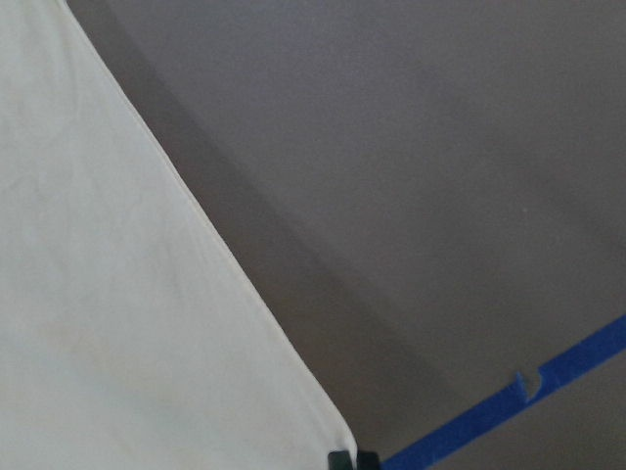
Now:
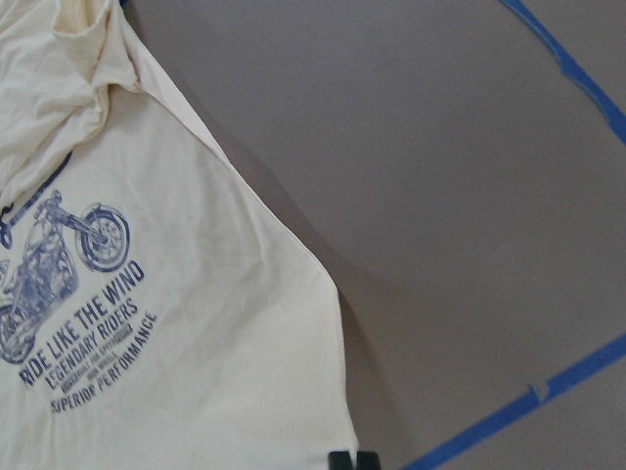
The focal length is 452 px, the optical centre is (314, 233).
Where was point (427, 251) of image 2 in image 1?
[372, 176]
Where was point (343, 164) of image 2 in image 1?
[263, 57]
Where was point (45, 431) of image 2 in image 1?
out of view
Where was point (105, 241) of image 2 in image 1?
out of view
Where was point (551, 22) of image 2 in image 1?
out of view
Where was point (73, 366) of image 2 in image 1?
out of view
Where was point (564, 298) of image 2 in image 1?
[568, 244]
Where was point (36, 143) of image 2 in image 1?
out of view
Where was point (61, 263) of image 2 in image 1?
out of view
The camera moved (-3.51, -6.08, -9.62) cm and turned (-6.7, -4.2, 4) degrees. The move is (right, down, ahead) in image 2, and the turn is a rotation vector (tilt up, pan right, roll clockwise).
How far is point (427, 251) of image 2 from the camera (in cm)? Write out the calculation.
Same point in image 1: (372, 176)
Lens distortion: small
Without the rotation = (372, 176) rotated by (6.7, 4.2, -4) degrees = (402, 115)
Disparity in y = 115 - 251 = -136 px
Pixels from centre = 115 - 233 = -118 px
Depth = (focal length · move down - pixels from centre · move ahead) / disparity = (452 · (-6.08) - (-118) · (-9.62)) / (-136) = (-2748.16 - 1135.16) / (-136) = -3883.32 / (-136) = 28.6 cm
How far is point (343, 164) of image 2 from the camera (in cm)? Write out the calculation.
Same point in image 1: (263, 57)
Lens distortion: small
Without the rotation = (263, 57) rotated by (6.7, 4.2, -4) degrees = (280, -2)
Disparity in y = -2 - 164 = -166 px
Pixels from centre = -2 - 233 = -235 px
Depth = (focal length · move down - pixels from centre · move ahead) / disparity = (452 · (-6.08) - (-235) · (-9.62)) / (-166) = (-2748.16 - 2260.7) / (-166) = -5008.86 / (-166) = 30.2 cm
